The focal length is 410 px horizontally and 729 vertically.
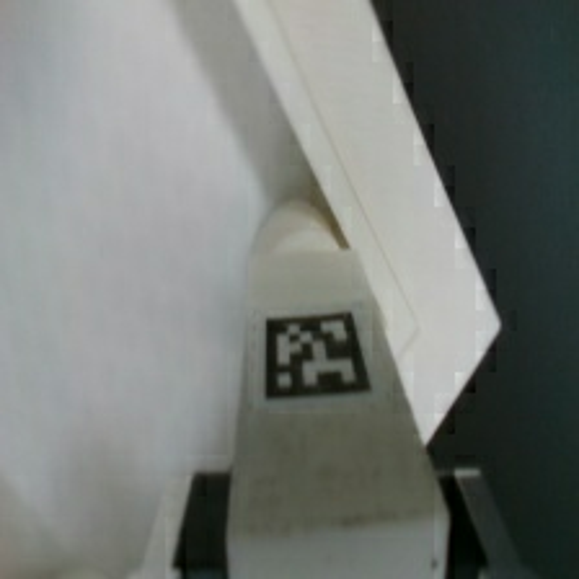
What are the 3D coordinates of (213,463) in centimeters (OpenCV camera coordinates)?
(-3.1, 3.9, 15.7)

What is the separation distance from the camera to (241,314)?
149 mm

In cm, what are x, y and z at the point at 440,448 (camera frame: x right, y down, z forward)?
(6.2, 3.9, 17.2)

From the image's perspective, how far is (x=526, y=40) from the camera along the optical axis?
0.15 m

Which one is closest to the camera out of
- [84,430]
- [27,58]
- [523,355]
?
[27,58]

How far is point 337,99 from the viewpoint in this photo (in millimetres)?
113

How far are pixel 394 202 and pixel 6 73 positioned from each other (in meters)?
0.12

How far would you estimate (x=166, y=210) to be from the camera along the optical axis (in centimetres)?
13.9

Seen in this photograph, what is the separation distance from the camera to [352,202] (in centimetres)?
11.9

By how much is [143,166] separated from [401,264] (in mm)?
86

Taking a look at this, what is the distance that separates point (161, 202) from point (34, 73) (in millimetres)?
43

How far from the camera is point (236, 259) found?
14.5 centimetres

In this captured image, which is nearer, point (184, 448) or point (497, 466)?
point (184, 448)

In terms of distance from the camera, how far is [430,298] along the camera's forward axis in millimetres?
127

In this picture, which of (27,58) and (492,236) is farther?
(492,236)

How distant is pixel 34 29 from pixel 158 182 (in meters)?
0.04

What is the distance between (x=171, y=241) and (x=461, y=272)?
0.10 metres

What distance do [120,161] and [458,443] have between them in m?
0.15

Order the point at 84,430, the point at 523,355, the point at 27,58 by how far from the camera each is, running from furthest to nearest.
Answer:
the point at 523,355 → the point at 84,430 → the point at 27,58

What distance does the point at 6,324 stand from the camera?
0.14m

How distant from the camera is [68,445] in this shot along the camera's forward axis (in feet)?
0.49

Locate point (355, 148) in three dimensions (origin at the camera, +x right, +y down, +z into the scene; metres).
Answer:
(0.018, -0.022, 0.116)
